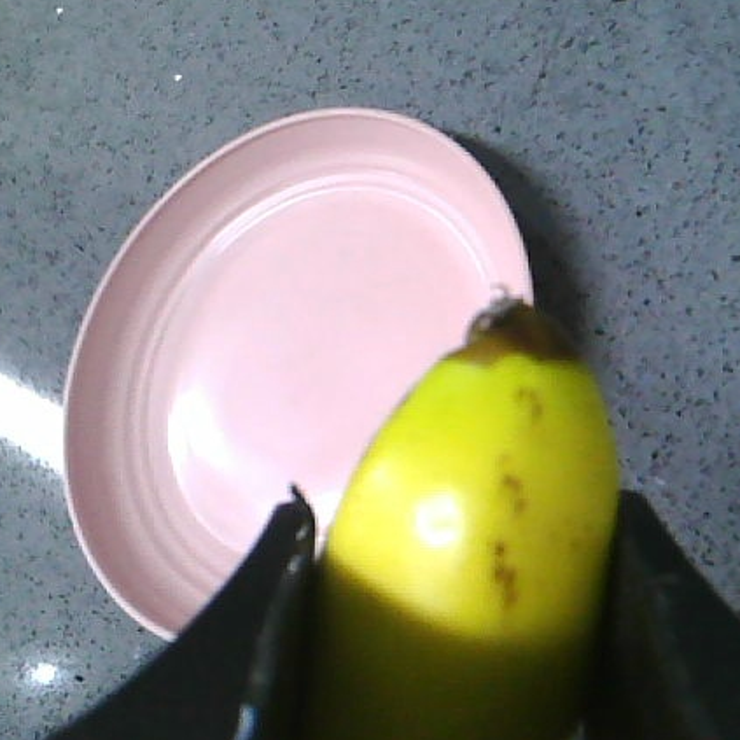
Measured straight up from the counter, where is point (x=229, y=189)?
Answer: It's 0.015 m up.
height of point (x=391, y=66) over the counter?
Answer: Its height is 0.000 m.
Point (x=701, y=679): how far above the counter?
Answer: Its height is 0.175 m.
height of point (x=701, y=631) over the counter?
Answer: It's 0.170 m up.
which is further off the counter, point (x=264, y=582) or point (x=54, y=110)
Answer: Point (x=264, y=582) is higher.
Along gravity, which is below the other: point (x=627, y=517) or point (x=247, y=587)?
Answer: It's point (x=627, y=517).
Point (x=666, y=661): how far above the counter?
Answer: Its height is 0.172 m.
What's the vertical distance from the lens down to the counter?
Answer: The camera is at 0.253 m.
